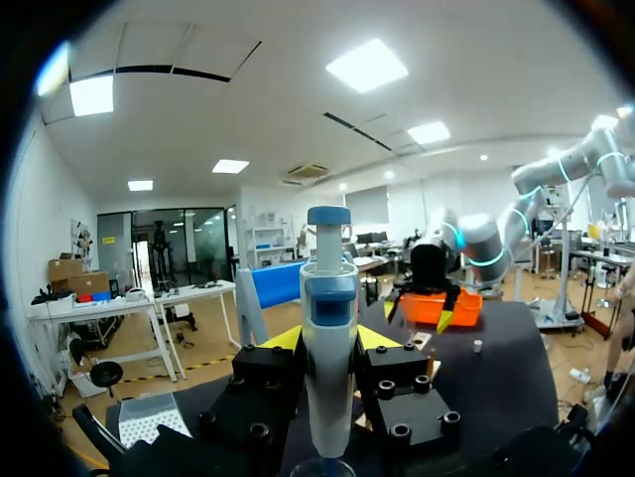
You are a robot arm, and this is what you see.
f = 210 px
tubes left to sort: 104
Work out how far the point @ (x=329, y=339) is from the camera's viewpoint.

0.09 m

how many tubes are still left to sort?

there are 104 tubes left to sort.

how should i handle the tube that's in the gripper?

keep it upright and hold it gently but firmly so it doesn't slip or get squashed.

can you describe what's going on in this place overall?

it's a bright room with white walls that looks like a robotics lab, with desks and equipment around the sides. a gripper in front is holding a whitish tube with blue parts over a dark table, and there's an orange bin on the table. a grey robot arm with glowing blue rings reaches in from the right.

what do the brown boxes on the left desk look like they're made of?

cardboard

